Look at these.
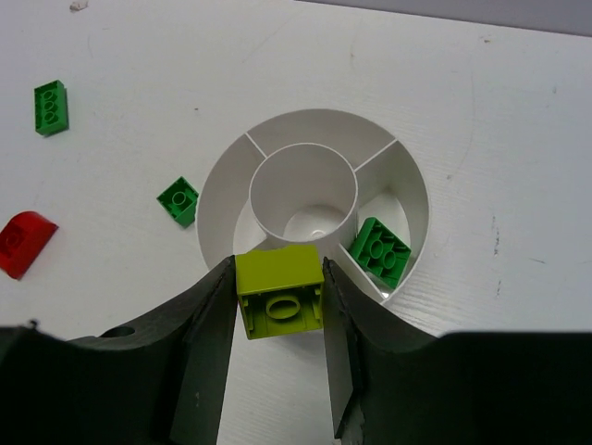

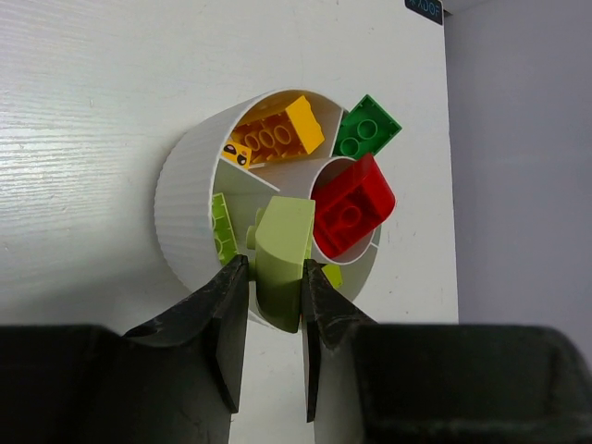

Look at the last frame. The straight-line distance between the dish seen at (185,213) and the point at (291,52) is nine inches.
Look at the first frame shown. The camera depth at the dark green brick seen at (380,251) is ten inches.
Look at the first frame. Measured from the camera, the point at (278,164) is nine inches away.
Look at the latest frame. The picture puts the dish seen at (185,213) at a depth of eight inches.
